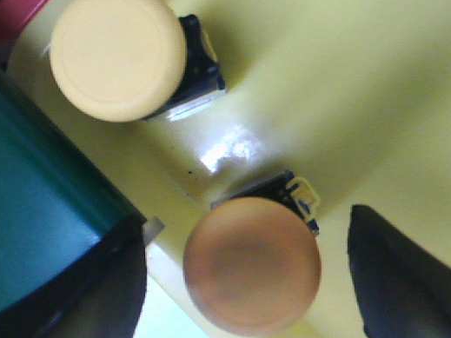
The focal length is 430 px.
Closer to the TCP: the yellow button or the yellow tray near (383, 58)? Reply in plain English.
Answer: Measured against the yellow button and the yellow tray, the gripper tips sit closer to the yellow button.
